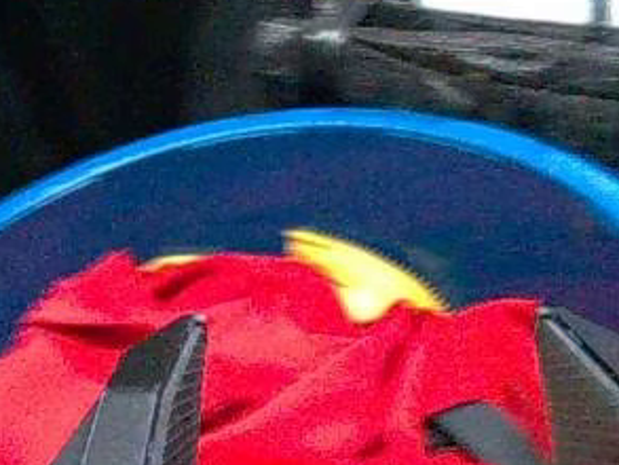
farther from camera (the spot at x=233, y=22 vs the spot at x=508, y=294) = The spot at x=233, y=22.
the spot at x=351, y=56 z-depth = 0.360 m.
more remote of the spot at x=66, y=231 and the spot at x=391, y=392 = The spot at x=66, y=231.
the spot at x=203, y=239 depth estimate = 0.384 m.
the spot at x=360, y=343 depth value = 0.298 m.
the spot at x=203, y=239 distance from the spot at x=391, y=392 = 0.130 m.
